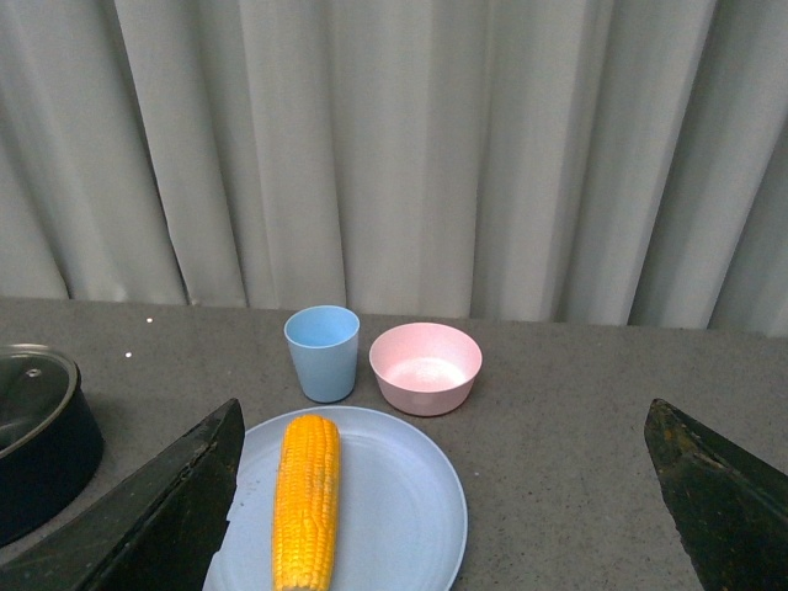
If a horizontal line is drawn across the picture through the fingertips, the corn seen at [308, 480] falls below it.
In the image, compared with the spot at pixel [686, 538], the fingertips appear higher.
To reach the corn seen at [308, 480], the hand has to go left.
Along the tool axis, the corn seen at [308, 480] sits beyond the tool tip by 7.2 in.
